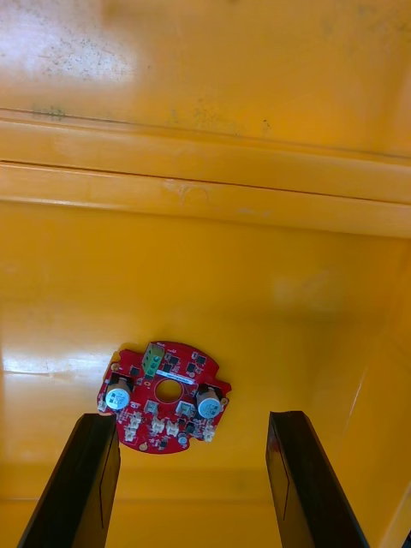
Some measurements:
**How far is it from the surface at (394, 20) over to the green block at (154, 357) in m? Roughly is fine. Digits only.**
0.24

**how far away is the surface at (207, 410) from the surface at (141, 497)
(in m) Roughly is fine. Digits only.**
0.13

**I'd like the distance from the camera to the green block at (154, 357). (in m) Roughly is fine. Digits only.**
0.23

